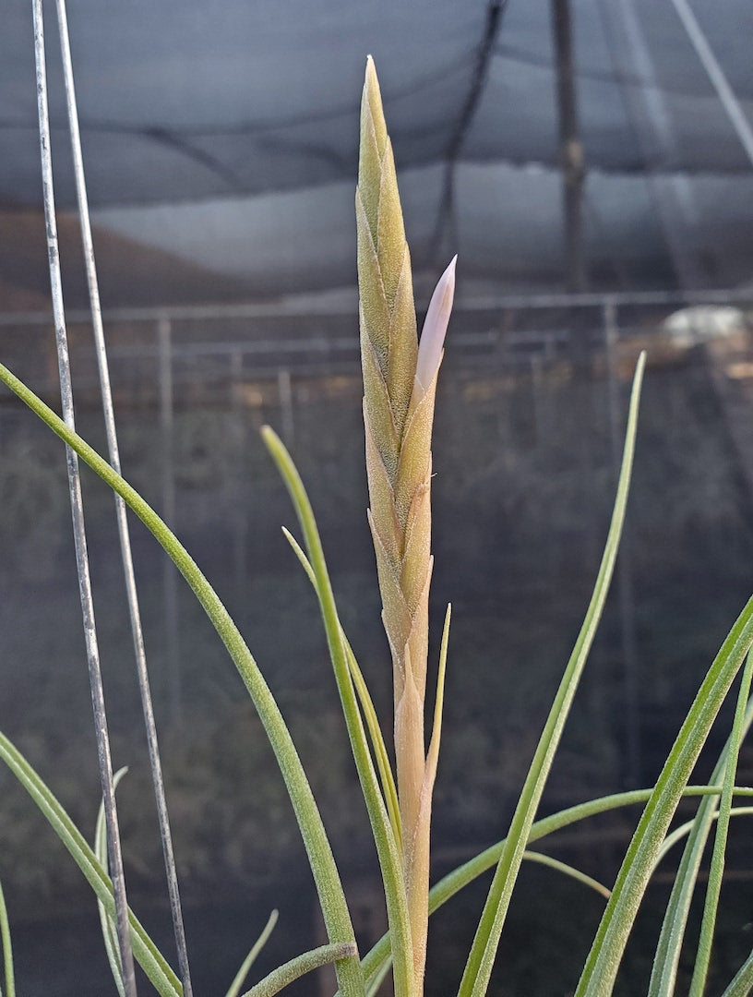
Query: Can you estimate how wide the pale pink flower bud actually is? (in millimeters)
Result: 4 mm
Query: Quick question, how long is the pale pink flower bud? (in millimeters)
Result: 27 mm
